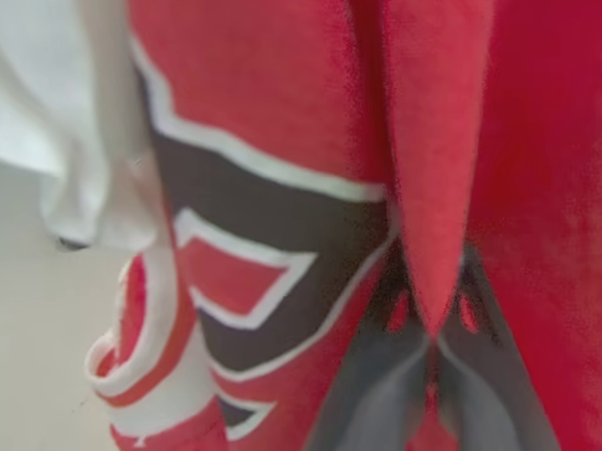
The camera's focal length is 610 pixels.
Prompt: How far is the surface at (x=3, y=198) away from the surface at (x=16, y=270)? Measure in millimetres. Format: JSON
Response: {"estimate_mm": 182}

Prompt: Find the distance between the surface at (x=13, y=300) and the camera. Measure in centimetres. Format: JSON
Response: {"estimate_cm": 85.3}

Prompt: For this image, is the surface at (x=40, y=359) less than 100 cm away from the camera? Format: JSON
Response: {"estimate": true}

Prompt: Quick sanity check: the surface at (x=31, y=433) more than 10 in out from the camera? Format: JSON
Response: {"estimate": true}

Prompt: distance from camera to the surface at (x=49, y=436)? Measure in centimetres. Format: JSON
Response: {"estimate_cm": 68.6}

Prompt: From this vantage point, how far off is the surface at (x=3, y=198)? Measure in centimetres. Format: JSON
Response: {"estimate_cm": 103.0}

